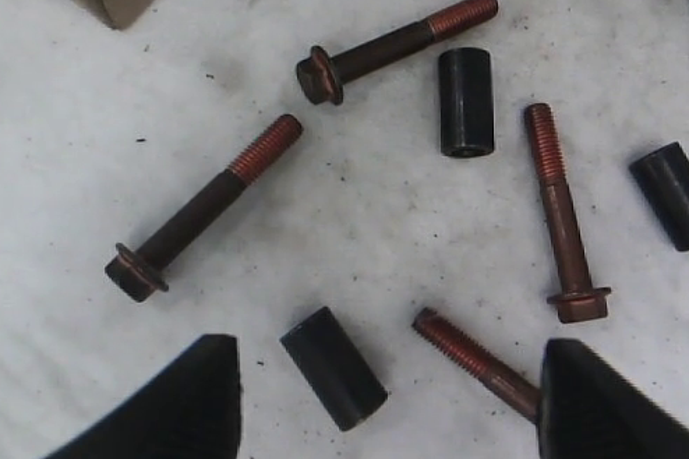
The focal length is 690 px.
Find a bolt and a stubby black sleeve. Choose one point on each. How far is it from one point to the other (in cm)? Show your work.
Bolt: pixel (479, 366), depth ≈ 21.3 cm
Stubby black sleeve: pixel (335, 367), depth ≈ 20.2 cm
Difference across the image ≈ 4.4 cm
Depth difference = 21.3 - 20.2 = 1.1 cm
Straight-line distance = sqrt(difference across the image^2 + depth difference^2) = sqrt(4.4^2 + 1.1^2) = 4.5 cm
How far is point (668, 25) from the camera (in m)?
0.250
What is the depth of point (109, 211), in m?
0.217
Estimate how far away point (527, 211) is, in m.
0.232
